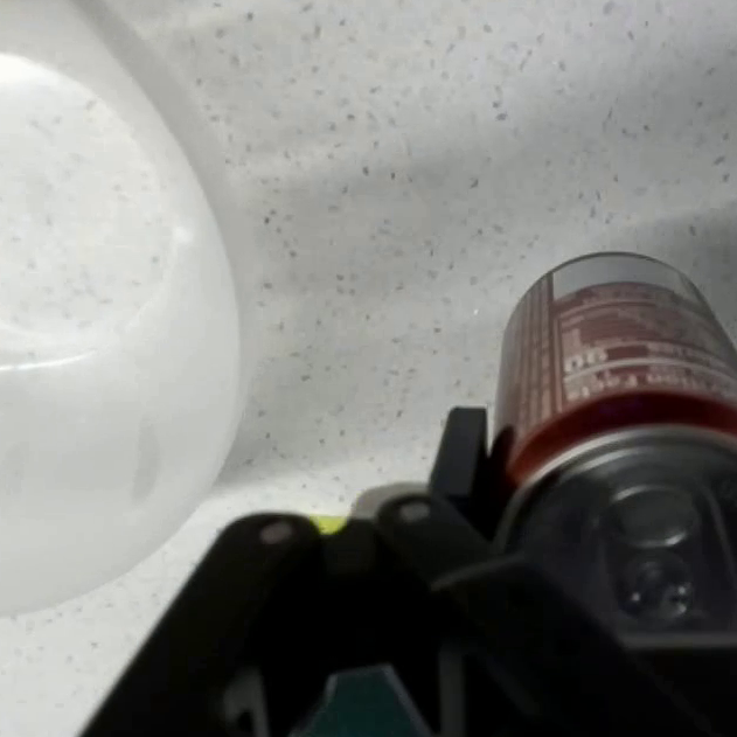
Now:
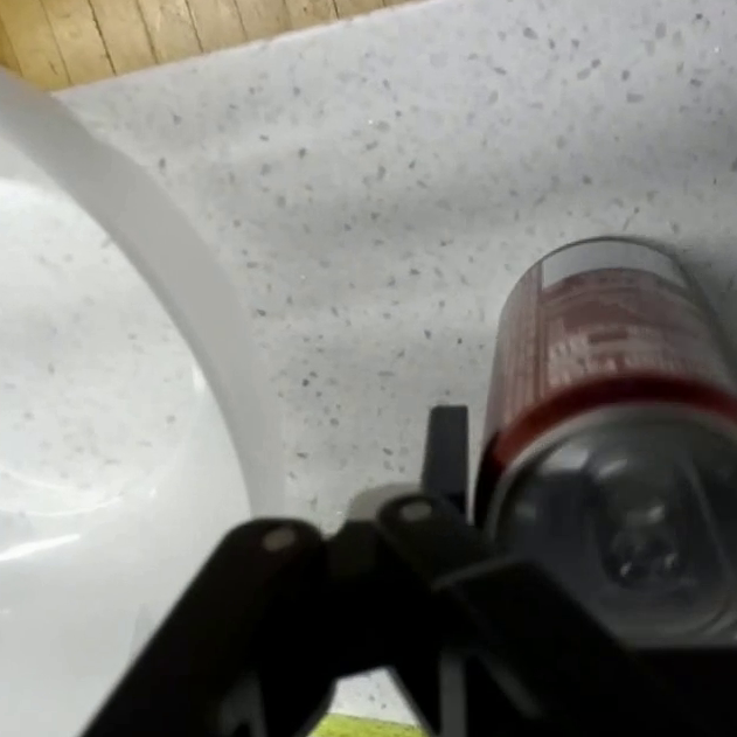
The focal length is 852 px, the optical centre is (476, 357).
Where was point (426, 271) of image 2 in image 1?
[361, 117]
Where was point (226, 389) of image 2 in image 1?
[206, 172]
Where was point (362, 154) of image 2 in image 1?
[300, 17]
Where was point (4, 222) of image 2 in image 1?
[0, 92]
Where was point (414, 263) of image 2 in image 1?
[350, 110]
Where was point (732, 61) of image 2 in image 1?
out of view
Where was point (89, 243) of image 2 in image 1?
[75, 107]
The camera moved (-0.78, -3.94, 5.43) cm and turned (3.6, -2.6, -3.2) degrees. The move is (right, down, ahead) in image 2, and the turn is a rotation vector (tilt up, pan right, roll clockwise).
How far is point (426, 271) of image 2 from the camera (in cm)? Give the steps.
In image 1: (361, 117)
Lens distortion: small
Corrected for the turn = (361, 117) rotated by (-3.6, 2.6, 3.2) degrees = (413, 170)
Shift in y = 170 - 271 = -101 px
Pixels from centre = 170 - 357 = -187 px
Depth = (focal length * move down - pixels from centre * move ahead) / shift = (852 * (-3.94) - (-187) * 5.43) / (-101) = (-3356.88 - (-1015.41)) / (-101) = -2341.47 / (-101) = 23.2 cm
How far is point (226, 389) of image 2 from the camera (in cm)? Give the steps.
In image 1: (206, 172)
Lens distortion: small
Corrected for the turn = (206, 172) rotated by (-3.6, 2.6, 3.2) degrees = (260, 216)
Shift in y = 216 - 389 = -173 px
Pixels from centre = 216 - 357 = -141 px
Depth = (focal length * move down - pixels from centre * move ahead) / shift = (852 * (-3.94) - (-141) * 5.43) / (-173) = (-3356.88 - (-765.63)) / (-173) = -2591.25 / (-173) = 15.0 cm
